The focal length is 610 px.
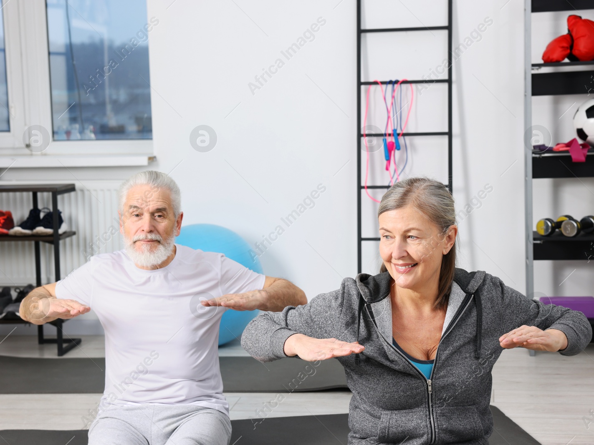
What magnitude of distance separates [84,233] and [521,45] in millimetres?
2923

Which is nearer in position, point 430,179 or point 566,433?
point 430,179

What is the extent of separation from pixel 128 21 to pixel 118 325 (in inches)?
107

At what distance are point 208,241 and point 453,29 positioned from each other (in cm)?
190

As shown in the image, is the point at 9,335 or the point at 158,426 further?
the point at 9,335

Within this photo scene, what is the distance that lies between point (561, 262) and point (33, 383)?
10.1 ft

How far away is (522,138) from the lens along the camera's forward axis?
3.61m

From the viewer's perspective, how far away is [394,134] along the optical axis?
3.62 metres

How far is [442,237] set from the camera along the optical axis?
5.15 feet

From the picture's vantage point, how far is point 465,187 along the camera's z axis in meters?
3.69

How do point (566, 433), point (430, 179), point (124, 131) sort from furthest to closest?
point (124, 131) → point (566, 433) → point (430, 179)

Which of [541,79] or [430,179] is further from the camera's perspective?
[541,79]

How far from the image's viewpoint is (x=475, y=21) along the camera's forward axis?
3.58 m

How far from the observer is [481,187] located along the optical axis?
3677mm

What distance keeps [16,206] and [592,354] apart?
3.61m

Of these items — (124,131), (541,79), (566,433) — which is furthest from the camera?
(124,131)

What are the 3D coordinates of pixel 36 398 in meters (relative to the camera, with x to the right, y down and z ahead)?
(-1.25, 0.85, 2.90)

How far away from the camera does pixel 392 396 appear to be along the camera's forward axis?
1518 millimetres

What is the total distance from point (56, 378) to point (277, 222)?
5.08 feet

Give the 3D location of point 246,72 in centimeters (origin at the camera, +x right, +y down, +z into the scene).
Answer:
(-31, -93, 375)

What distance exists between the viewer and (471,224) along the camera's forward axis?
3.70 m

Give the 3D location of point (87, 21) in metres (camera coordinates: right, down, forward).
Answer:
(-1.40, -1.34, 4.02)

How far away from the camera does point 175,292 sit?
195cm
